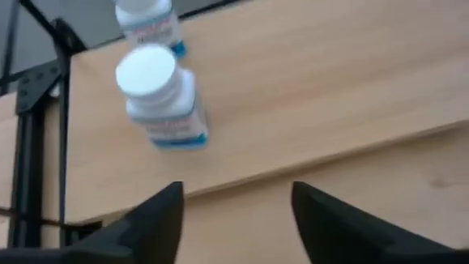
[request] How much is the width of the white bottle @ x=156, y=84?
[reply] about 5.1 cm
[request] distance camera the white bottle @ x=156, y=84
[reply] about 16.4 cm
